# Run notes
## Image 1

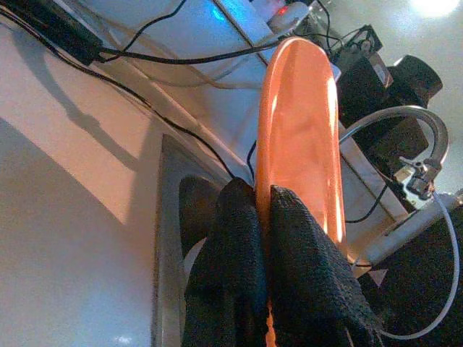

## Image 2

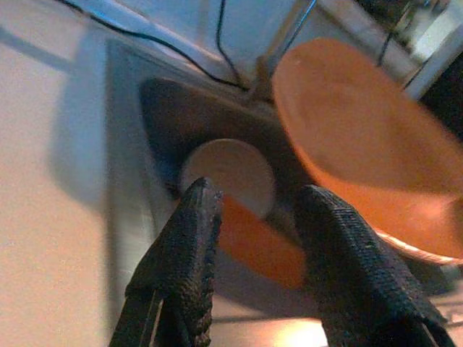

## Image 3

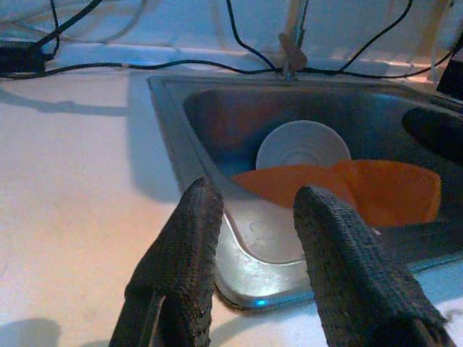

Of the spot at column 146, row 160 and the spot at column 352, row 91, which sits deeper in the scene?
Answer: spot at column 352, row 91
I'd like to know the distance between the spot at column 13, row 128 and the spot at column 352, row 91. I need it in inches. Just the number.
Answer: 21.8
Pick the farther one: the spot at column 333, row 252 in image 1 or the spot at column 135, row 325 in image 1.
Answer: spot at column 135, row 325 in image 1
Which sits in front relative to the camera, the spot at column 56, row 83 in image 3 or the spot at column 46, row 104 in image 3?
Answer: spot at column 46, row 104 in image 3
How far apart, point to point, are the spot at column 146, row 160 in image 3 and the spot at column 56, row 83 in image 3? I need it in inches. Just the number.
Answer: 10.0
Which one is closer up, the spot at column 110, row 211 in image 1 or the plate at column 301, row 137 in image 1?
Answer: plate at column 301, row 137 in image 1
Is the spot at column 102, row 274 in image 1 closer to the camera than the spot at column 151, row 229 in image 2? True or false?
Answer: false
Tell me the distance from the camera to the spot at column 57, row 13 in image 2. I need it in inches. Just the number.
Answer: 15.1
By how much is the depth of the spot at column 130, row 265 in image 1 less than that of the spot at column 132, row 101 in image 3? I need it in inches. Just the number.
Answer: 6.1
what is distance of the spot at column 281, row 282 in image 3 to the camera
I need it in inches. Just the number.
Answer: 5.6
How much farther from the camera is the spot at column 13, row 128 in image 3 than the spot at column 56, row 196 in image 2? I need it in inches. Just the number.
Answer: 4.6
